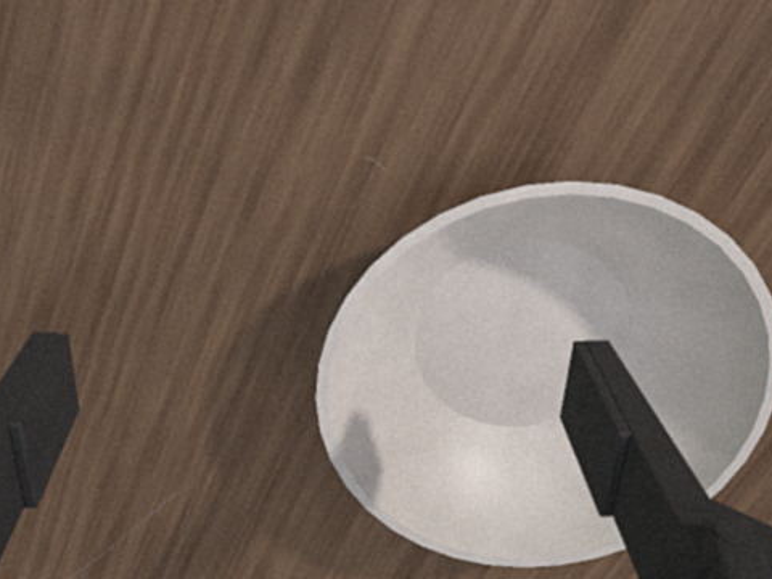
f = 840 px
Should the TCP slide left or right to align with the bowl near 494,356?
right

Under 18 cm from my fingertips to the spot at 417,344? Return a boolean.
True

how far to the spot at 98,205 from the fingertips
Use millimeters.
I'd put it at 92 mm.

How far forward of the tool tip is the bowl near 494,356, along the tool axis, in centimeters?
I'd say 6.1 cm.

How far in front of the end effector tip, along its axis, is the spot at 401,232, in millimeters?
67 mm along the approach axis.

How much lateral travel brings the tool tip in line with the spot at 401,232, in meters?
0.022 m to the right, more or less.

